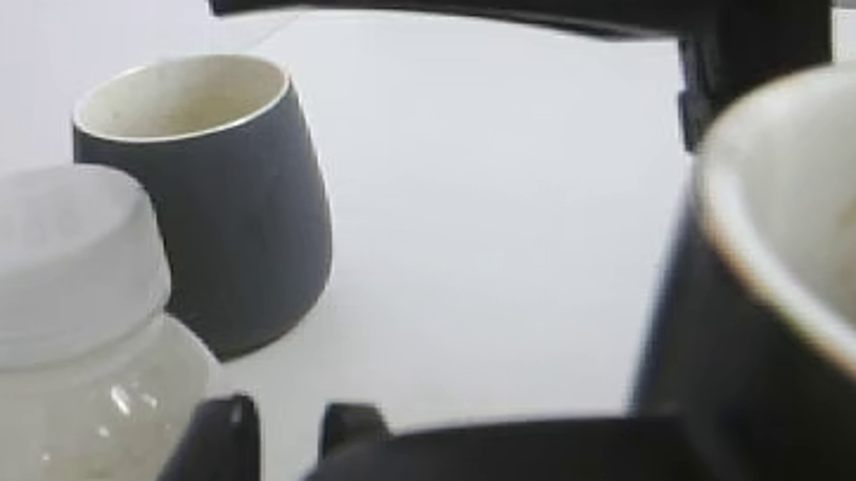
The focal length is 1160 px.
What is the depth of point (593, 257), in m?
0.429
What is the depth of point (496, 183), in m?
0.494
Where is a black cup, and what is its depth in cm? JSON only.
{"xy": [252, 140], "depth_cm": 37.9}
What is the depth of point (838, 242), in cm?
11.1
